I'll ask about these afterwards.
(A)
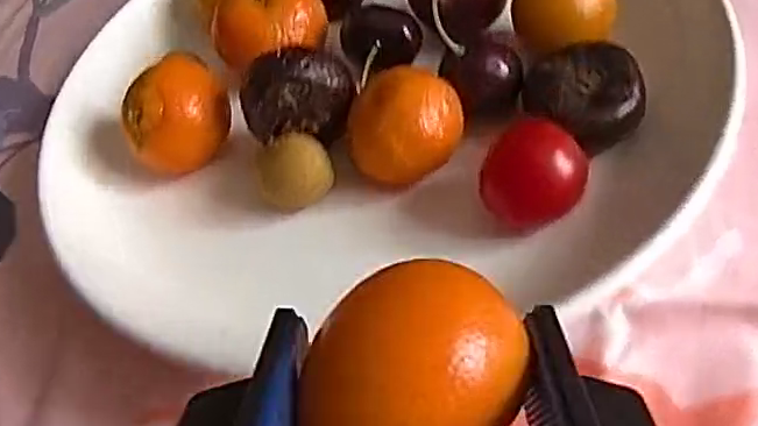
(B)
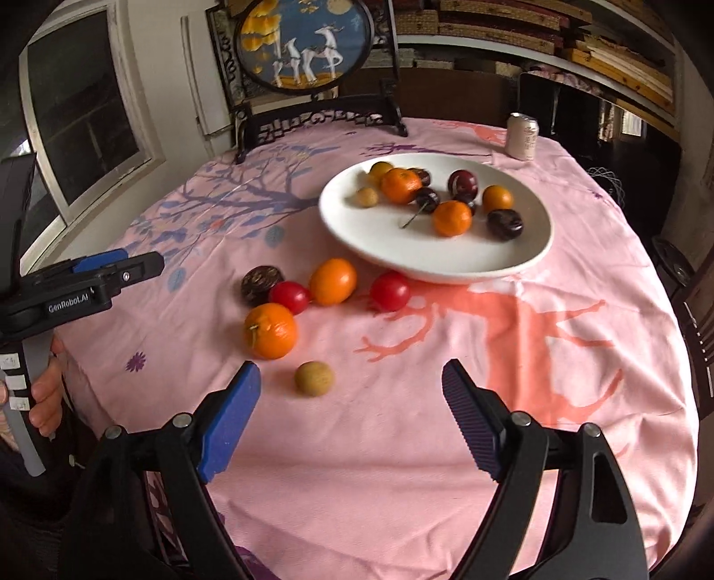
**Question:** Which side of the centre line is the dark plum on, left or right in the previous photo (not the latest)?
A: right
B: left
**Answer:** A

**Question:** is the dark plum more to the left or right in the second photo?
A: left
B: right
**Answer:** B

